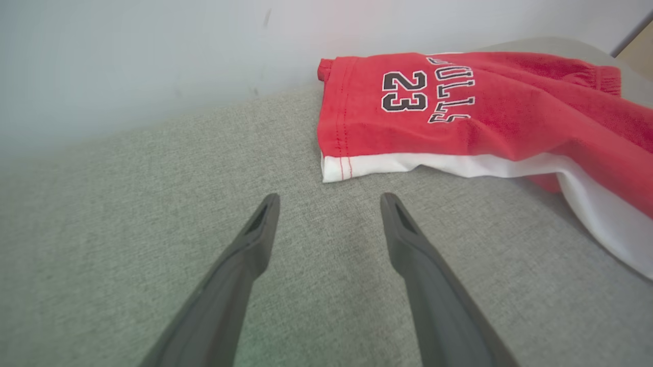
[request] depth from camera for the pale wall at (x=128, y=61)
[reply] About 25.5 cm.
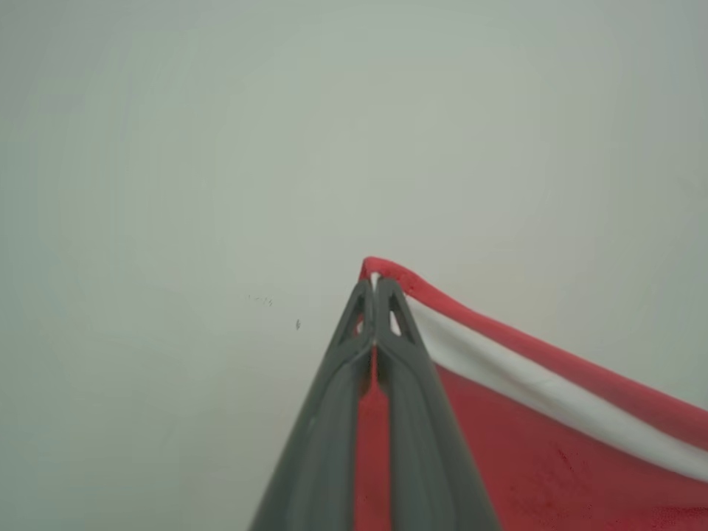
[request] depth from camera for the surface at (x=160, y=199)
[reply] About 38.1 cm.
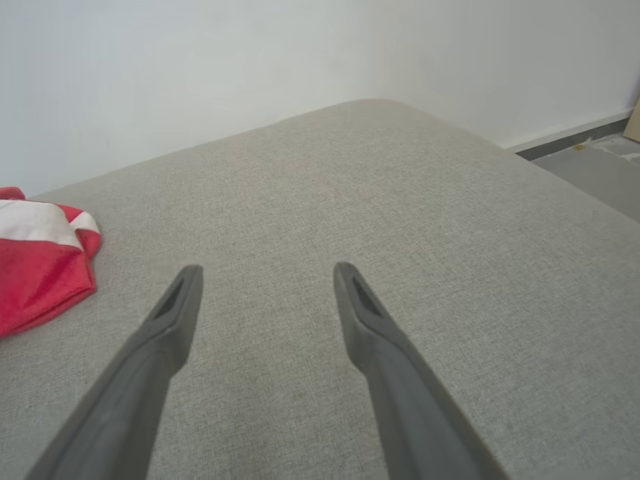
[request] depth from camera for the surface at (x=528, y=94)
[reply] About 80.7 cm.
